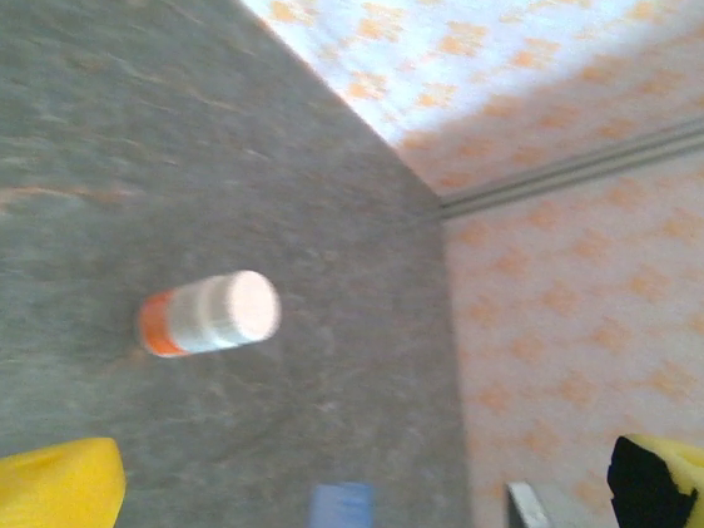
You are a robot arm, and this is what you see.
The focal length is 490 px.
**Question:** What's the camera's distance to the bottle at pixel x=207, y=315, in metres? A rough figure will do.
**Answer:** It's 0.28m away.

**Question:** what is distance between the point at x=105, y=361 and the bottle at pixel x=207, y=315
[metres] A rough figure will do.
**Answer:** Just about 0.07m.

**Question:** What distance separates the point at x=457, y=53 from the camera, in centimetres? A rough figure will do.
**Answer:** The point at x=457, y=53 sits about 57cm away.

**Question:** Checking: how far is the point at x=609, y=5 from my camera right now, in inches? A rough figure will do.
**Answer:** Around 20in.

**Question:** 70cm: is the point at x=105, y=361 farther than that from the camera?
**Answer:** Nope.

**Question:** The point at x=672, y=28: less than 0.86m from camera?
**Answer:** Yep.

